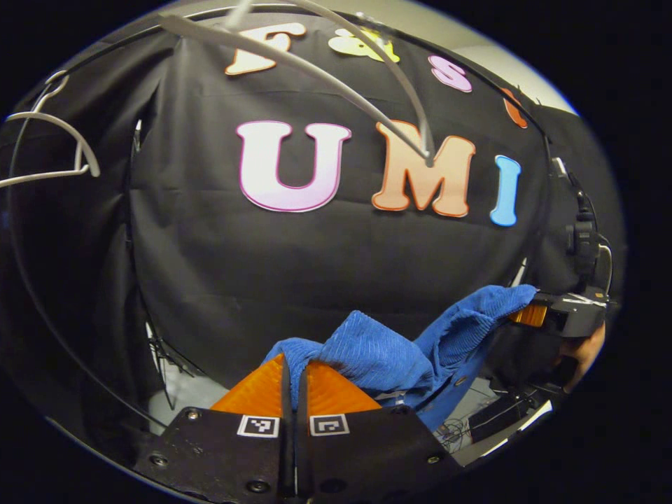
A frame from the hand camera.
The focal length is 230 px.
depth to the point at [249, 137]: 21.3 in
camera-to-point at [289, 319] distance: 26.6 in
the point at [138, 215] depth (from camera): 18.6 in
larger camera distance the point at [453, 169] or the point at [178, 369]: the point at [178, 369]
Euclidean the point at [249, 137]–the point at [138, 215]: 17.3 in
